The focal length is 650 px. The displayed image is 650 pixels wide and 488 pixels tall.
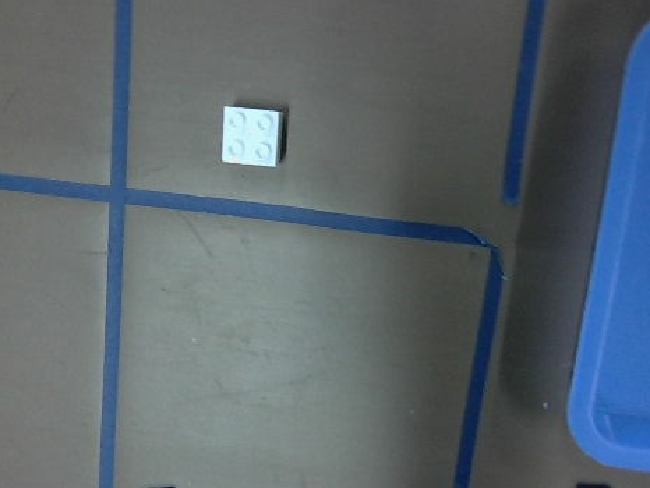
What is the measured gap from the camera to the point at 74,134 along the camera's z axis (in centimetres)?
40.4

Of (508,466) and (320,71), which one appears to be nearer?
(320,71)

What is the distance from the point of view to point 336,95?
1.276 feet

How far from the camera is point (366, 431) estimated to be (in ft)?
1.40

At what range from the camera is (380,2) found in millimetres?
378

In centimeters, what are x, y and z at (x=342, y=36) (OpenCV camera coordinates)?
(1.0, -12.1, 38.3)

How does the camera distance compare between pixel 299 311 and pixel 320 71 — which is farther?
pixel 299 311

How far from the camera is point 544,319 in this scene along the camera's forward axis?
0.40 meters

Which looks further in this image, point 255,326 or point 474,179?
point 255,326

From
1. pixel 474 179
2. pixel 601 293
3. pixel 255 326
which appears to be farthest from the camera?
pixel 255 326

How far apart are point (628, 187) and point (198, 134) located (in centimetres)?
25.0

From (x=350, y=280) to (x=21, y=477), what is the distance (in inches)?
10.67

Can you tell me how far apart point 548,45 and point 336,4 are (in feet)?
0.41

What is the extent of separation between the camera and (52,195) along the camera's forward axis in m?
0.41

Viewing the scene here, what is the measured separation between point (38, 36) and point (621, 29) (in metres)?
0.34

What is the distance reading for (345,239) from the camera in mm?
404

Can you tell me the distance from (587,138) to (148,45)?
0.27 m

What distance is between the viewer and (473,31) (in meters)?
0.38

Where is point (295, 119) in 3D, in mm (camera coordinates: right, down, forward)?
(-18, -75, 393)

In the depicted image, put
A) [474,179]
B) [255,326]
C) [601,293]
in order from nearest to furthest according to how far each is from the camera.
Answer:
1. [601,293]
2. [474,179]
3. [255,326]

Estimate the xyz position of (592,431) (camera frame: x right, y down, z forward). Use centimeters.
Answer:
(15.9, 11.2, 38.1)

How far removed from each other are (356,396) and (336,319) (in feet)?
0.18

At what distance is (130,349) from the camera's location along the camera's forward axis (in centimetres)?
42.6
